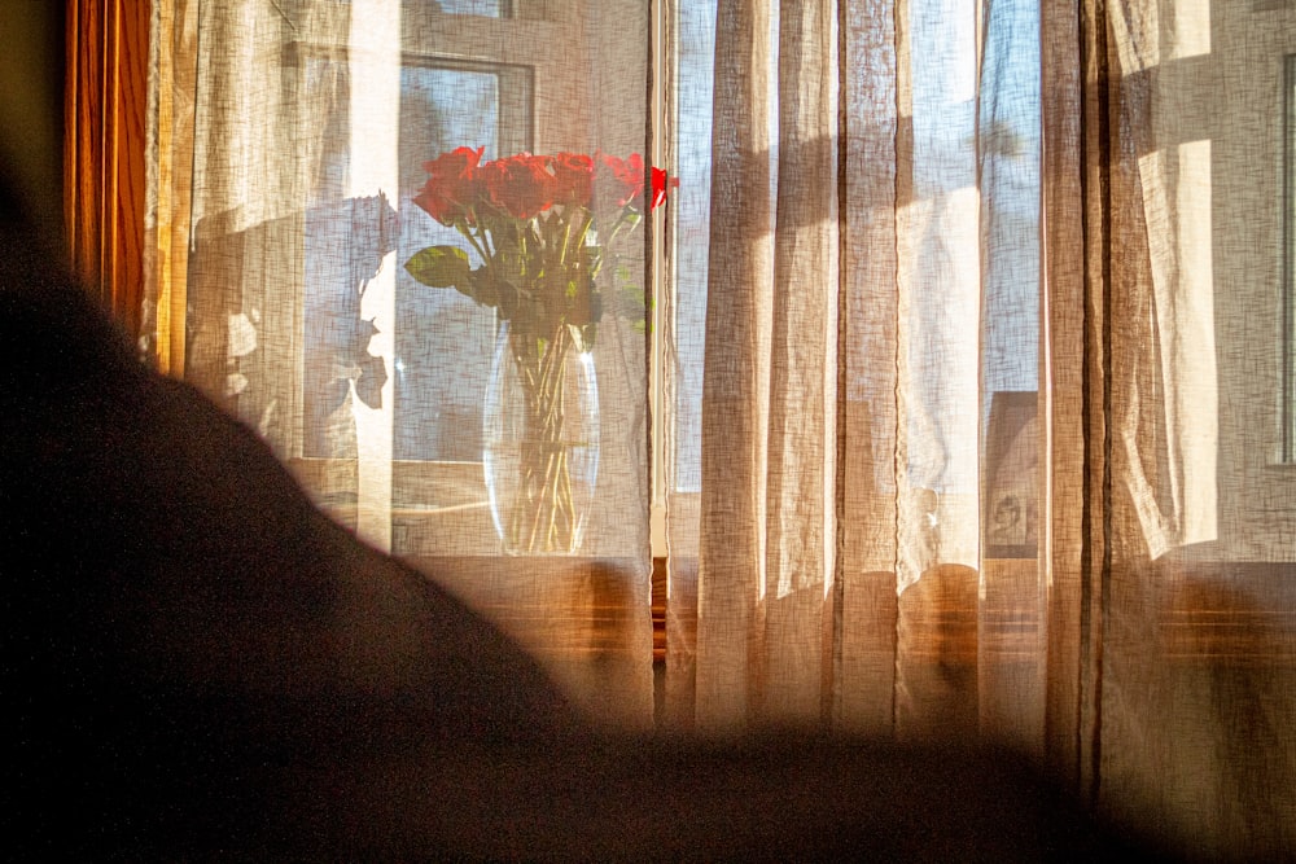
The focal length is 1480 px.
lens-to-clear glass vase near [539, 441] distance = 1.6 metres
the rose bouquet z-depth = 1.7 metres
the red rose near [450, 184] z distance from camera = 1.6 metres
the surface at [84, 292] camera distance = 1.6 metres
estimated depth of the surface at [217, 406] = 1.6 metres
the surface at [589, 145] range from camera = 1.7 metres
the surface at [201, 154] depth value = 1.6 metres
